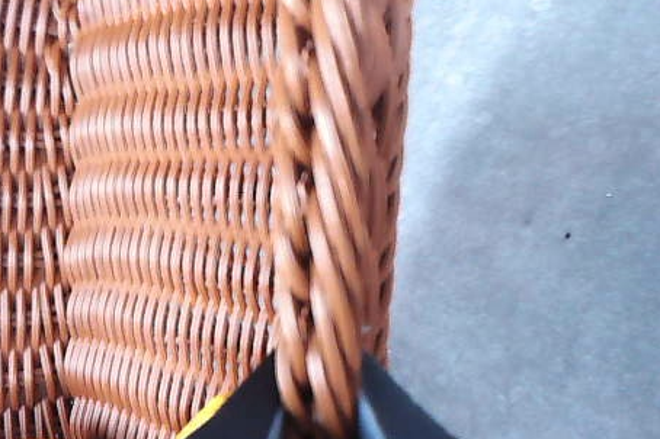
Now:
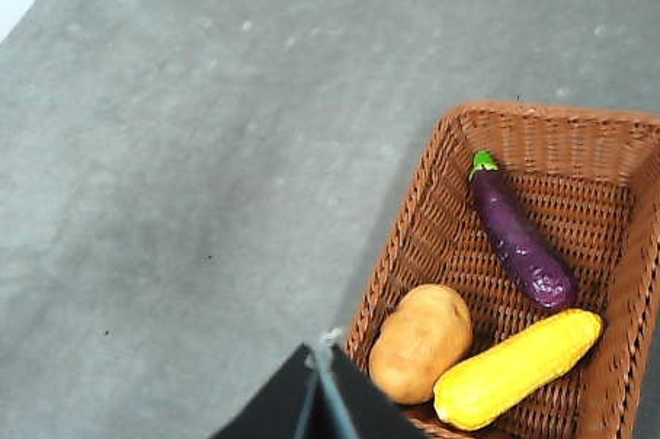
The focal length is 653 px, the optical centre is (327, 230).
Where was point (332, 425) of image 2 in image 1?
on the gripper
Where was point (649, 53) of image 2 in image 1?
out of view
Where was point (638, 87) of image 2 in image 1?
out of view
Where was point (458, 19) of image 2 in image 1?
out of view
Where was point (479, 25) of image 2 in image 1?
out of view
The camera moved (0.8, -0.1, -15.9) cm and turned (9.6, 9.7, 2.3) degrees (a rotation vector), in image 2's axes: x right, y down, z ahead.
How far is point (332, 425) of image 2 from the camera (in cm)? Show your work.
In image 1: it moves with the camera, so can't triangulate
Depth ≈ 10.4 cm
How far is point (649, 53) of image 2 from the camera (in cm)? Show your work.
In image 1: out of view, so can't triangulate
Depth ≈ 60.8 cm
